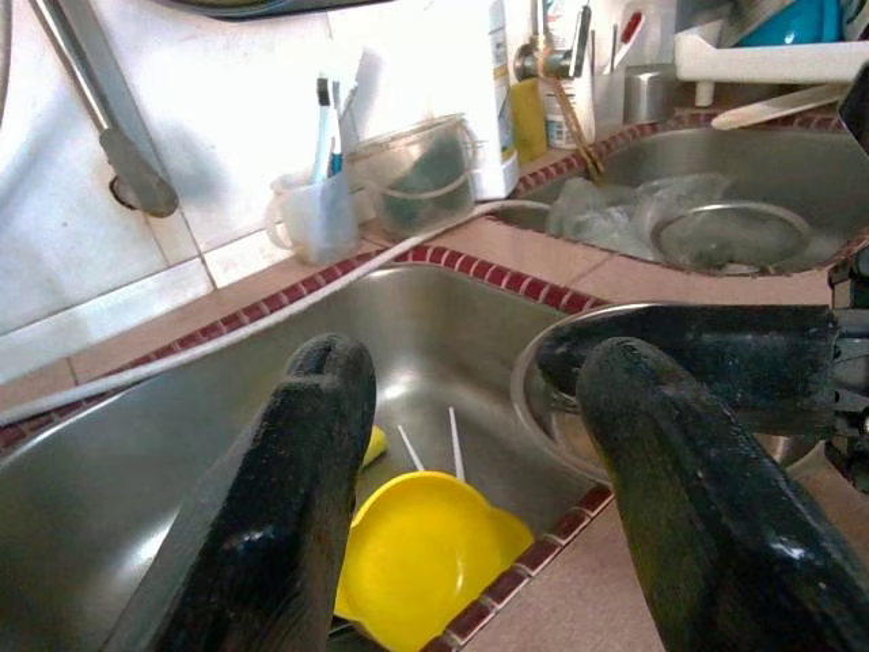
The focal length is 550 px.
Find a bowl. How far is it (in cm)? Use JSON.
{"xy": [414, 557], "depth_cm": 36.5}
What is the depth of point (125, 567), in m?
0.413
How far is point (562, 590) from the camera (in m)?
0.214
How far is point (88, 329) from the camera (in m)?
0.455
